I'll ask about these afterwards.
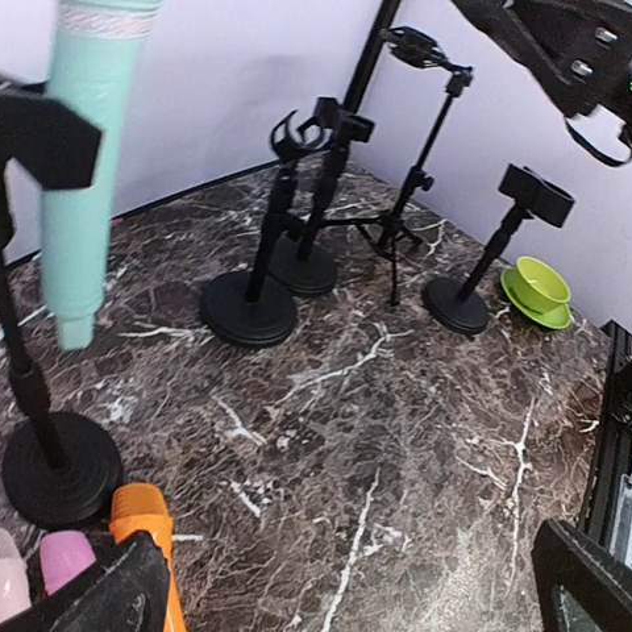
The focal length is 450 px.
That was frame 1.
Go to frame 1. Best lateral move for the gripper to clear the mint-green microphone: right.
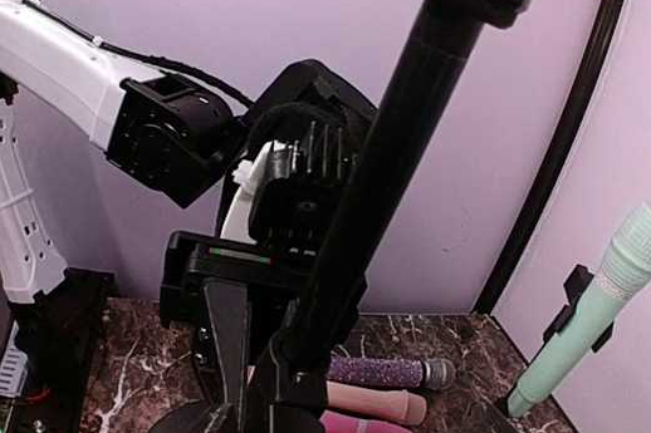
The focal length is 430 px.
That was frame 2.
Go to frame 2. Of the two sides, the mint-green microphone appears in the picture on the right.
